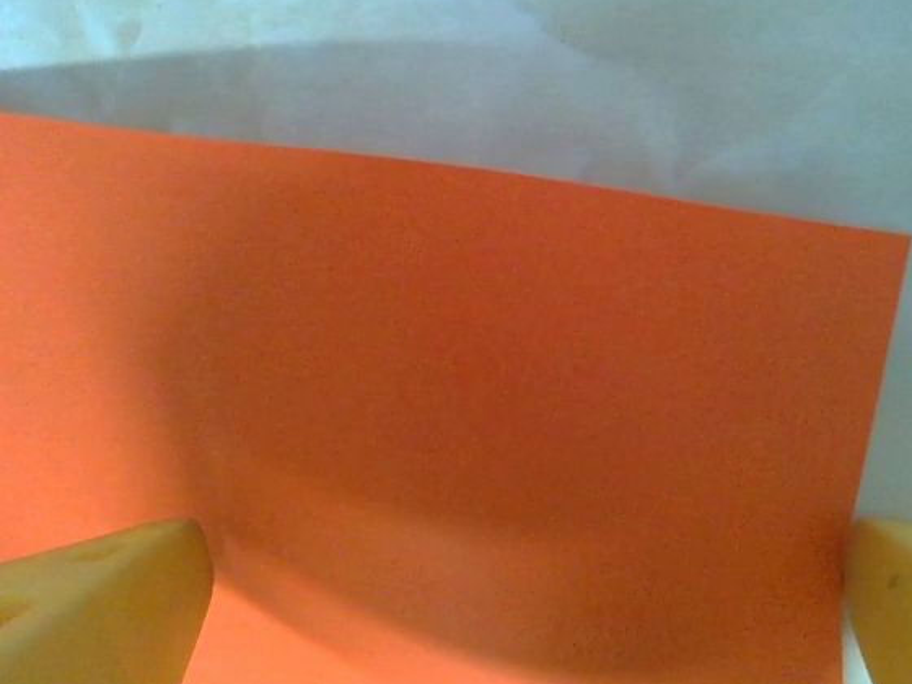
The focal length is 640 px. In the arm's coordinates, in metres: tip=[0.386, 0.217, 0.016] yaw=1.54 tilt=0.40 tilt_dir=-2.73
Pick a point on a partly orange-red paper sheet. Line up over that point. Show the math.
Partly orange-red paper sheet: pixel (500, 434)
Where the gripper would land: (531, 539)
Offset right in the image ≈ -0.004 m
Offset up in the image ≈ 0.016 m
Image right, in the arm's axes = (cos(yaw), sin(yaw)) = (cos(1.54), sin(1.54)) = (0.031, 1.000)
Image up, in the arm's axes = (-sin(yaw), cos(yaw)) = (-1.000, 0.031)
Move = offset right * image right + offset up * image up = -0.004 * (0.031, 1.000) + 0.016 * (-1.000, 0.031) = (-0.016, -0.004) m
Goal = tip + move = (0.386, 0.217) + (-0.016, -0.004) = (0.370, 0.213) m
Distance to move = sqrt((-0.016)^2 + (-0.004)^2) = 0.016 m
Lined up before the move (within 0.02 m)? 0.016 < 0.02, so yes
